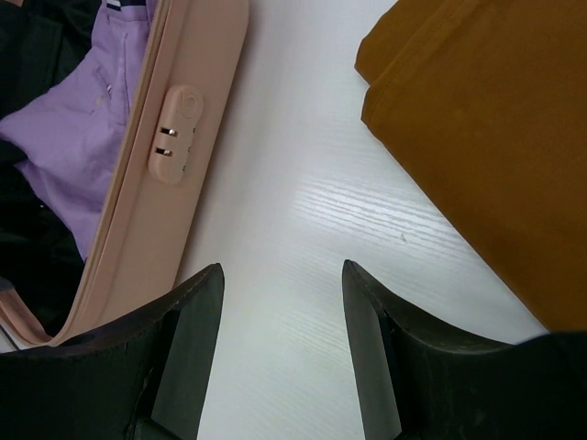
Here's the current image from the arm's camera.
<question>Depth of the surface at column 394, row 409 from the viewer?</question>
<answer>7.2 cm.</answer>
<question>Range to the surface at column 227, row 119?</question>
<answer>36.8 cm.</answer>
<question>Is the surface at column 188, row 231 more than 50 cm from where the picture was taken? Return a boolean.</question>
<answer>False</answer>
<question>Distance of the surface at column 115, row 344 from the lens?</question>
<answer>6.8 cm.</answer>
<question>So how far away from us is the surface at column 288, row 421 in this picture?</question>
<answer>28.8 cm.</answer>
